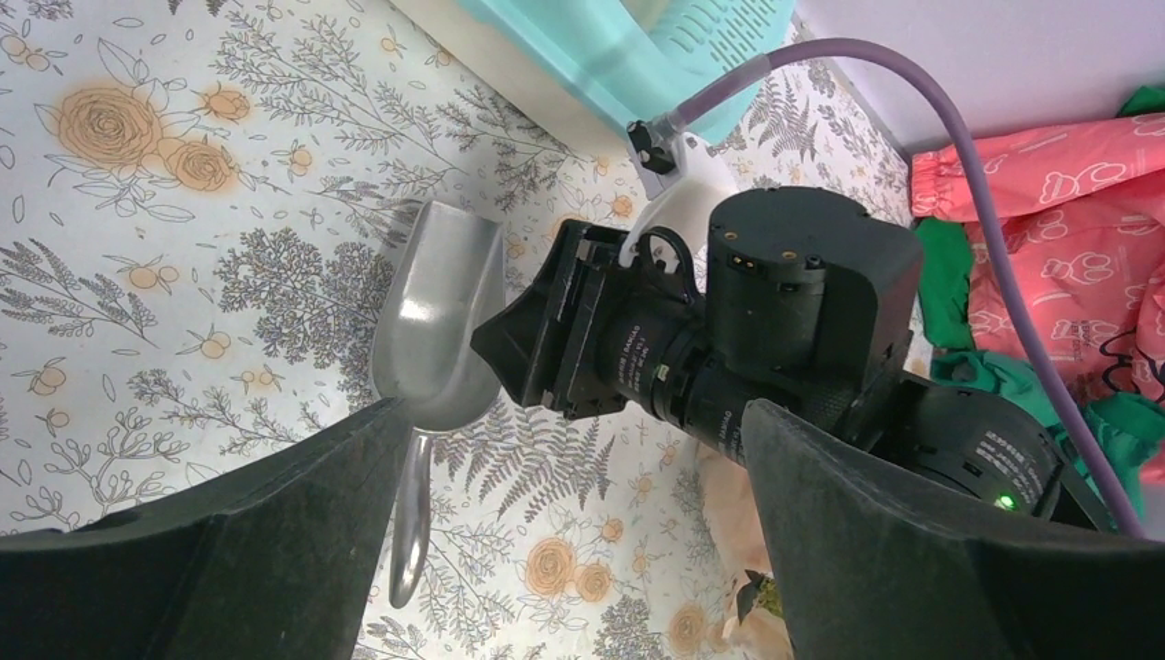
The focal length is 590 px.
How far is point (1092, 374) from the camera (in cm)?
75.8
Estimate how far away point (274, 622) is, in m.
0.09
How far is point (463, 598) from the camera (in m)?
0.38
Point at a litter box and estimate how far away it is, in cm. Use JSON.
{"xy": [596, 62], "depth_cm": 33.8}
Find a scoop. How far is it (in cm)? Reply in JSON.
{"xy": [430, 374], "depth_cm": 37.0}
